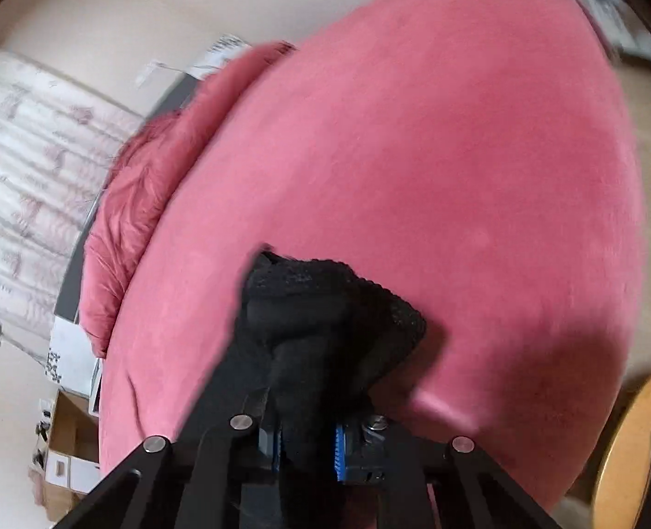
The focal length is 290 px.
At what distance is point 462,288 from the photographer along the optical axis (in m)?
0.107

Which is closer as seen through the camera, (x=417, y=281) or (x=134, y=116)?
(x=417, y=281)

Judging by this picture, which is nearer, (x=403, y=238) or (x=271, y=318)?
(x=271, y=318)

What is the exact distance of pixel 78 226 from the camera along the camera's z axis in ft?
4.342

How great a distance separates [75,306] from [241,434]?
209.7 cm

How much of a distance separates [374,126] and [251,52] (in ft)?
4.165

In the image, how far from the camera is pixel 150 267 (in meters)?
0.628

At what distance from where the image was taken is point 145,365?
13.01 inches

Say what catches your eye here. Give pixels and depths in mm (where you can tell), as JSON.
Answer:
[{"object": "bed", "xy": [447, 178], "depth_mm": 136}, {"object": "round wooden stool", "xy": [631, 468]}, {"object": "pants", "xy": [317, 312]}]

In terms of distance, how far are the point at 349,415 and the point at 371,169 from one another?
0.149 metres

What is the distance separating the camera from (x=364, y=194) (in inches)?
6.80

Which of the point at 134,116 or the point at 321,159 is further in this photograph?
the point at 134,116

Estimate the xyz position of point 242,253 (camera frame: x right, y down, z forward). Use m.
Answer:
(-0.073, -0.010, 0.245)

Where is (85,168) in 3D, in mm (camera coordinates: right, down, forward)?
(-1532, -682, 1269)

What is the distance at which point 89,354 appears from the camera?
143.4cm

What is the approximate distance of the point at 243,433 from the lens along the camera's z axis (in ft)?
0.223

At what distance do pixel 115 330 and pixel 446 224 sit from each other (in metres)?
1.123

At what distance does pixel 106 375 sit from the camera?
2.298 ft
